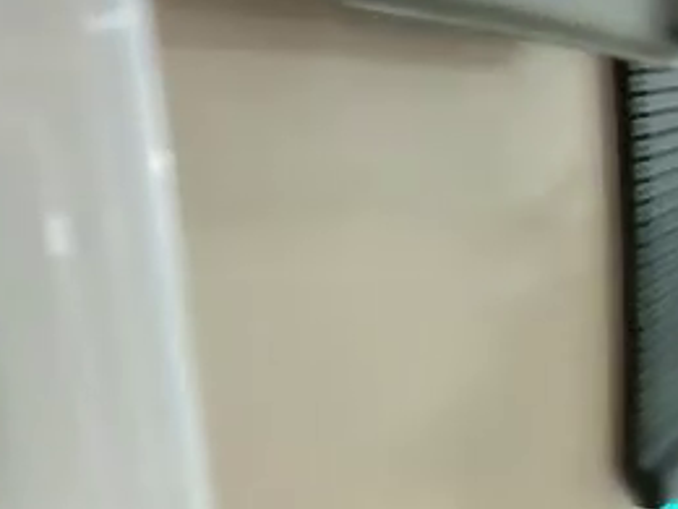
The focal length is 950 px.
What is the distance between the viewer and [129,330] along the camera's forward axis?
0.800ft

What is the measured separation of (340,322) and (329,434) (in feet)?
0.17

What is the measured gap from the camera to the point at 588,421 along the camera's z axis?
0.66m

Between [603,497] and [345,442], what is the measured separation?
329mm

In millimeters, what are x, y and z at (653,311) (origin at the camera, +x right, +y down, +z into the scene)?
(238, 39, 688)

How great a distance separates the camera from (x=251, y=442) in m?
0.40

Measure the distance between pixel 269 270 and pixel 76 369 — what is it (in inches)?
5.99

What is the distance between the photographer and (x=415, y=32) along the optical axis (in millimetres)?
475

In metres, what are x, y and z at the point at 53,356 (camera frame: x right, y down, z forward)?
(-0.084, 0.029, 0.267)

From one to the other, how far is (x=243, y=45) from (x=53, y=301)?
0.542 feet

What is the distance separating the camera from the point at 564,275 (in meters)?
0.62

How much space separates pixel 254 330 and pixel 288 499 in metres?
0.08

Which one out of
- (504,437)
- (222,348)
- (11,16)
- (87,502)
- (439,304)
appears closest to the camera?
(11,16)

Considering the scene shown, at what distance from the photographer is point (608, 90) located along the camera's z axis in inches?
25.55

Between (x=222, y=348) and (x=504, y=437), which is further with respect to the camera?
(x=504, y=437)

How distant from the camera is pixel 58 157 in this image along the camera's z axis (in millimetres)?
248

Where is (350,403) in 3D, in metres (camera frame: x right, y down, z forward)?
(0.006, 0.071, 0.452)

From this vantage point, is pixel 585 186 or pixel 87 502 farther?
pixel 585 186

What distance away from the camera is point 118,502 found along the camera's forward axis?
263 mm

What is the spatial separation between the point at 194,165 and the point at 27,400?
0.13 meters

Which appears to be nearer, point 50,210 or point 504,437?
point 50,210

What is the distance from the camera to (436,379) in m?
0.51

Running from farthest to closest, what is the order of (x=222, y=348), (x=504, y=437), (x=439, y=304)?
(x=504, y=437) > (x=439, y=304) > (x=222, y=348)
